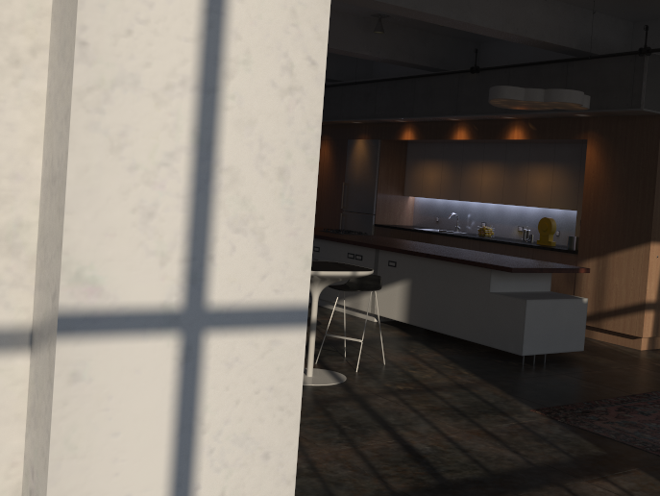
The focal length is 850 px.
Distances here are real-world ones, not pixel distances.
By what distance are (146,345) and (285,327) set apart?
23 centimetres

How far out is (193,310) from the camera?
1.35 meters

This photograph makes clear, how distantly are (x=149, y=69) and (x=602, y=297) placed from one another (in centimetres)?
943

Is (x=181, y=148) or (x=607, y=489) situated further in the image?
(x=607, y=489)

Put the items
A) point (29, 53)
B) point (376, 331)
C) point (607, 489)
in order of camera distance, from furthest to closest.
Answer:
point (376, 331) > point (607, 489) > point (29, 53)

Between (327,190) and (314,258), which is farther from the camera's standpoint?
(327,190)

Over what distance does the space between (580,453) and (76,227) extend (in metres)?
4.89

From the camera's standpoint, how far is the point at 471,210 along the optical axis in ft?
43.4

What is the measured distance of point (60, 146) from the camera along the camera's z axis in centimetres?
126

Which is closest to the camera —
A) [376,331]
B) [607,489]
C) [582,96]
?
[607,489]

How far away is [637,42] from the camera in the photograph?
33.6 feet

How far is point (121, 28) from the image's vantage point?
1245mm

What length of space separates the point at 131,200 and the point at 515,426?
206 inches

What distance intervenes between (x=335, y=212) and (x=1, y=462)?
45.3 ft

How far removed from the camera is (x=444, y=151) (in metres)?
13.4

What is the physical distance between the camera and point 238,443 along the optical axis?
1.41m

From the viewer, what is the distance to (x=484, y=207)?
13.0m

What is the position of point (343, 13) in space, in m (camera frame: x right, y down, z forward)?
(0.18, -3.17, 11.47)

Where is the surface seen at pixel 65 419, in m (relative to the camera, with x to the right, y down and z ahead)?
(-0.37, 0.24, 1.26)

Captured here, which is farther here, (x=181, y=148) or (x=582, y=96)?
(x=582, y=96)

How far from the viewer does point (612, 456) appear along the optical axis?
5.46 m

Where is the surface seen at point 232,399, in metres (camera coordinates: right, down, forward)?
(-0.15, 0.24, 1.40)

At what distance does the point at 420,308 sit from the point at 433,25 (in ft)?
14.4
